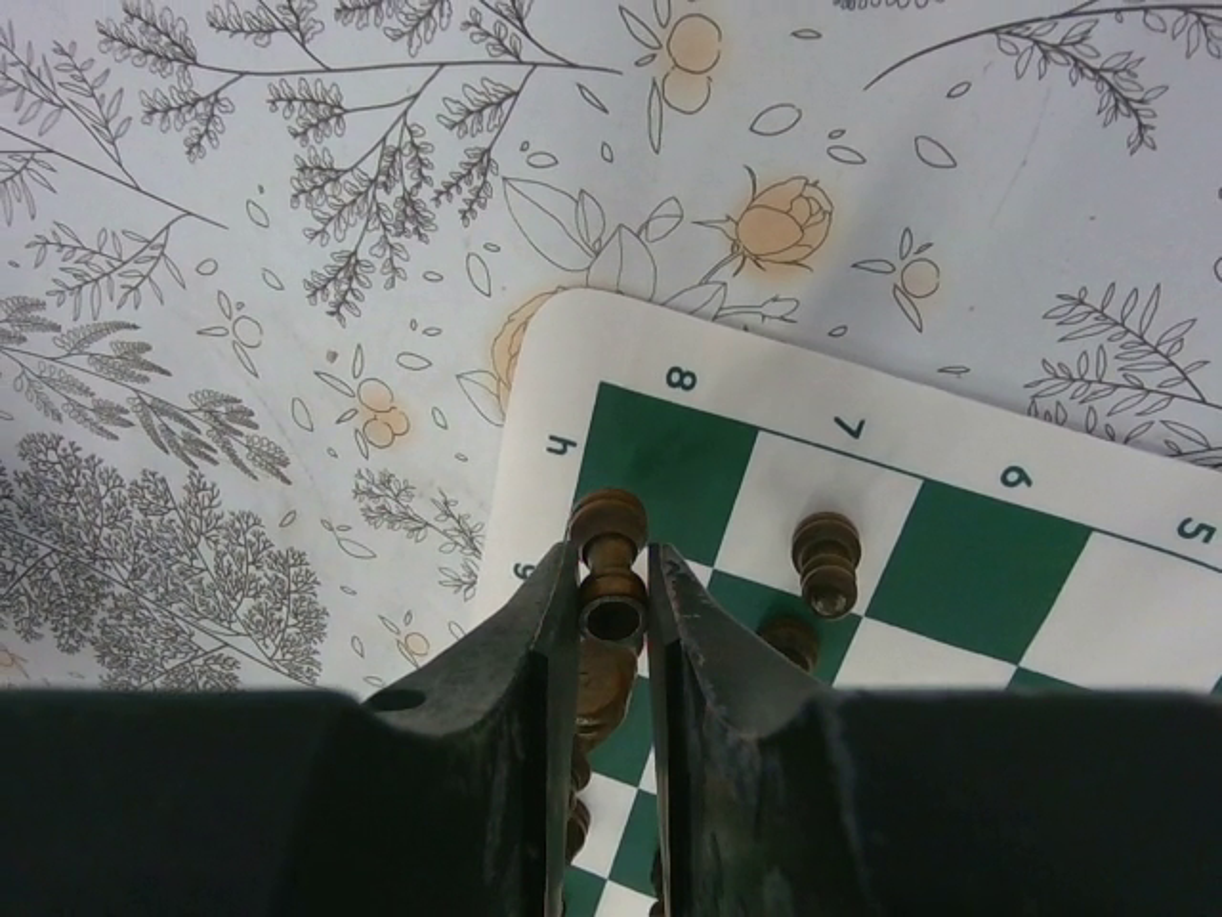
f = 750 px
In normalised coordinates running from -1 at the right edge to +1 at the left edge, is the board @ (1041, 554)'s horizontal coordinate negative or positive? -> negative
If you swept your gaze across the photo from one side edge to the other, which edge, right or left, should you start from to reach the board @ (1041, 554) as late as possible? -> left
